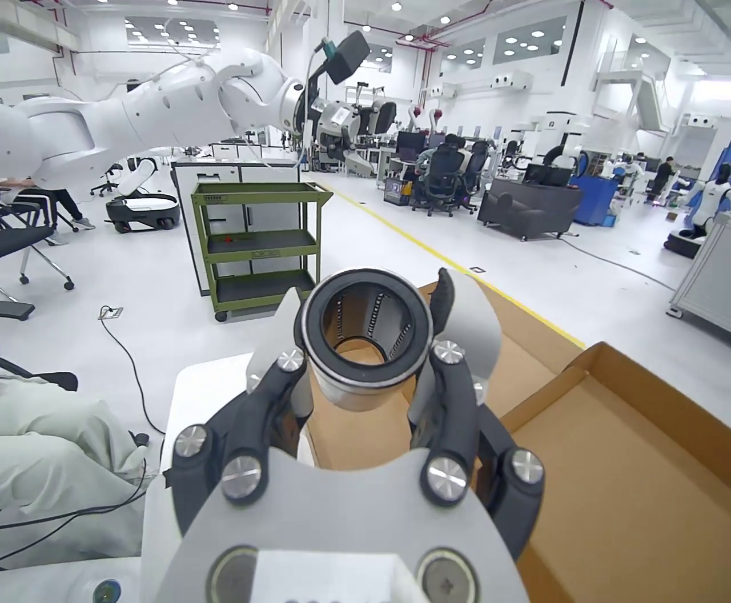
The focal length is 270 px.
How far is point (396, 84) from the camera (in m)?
5.72
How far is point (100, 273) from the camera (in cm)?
201.1
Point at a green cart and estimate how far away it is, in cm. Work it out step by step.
Pixel: (260, 289)
Opposite edges: (262, 183), (262, 306)
Size in pixels = 306 - 183 = 123 px
Physical size ≈ 71.0 cm
Distance from the camera = focal length * physical size / size in pixels = 270 * 71.0 / 123 = 155.9 cm
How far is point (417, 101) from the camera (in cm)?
570.9
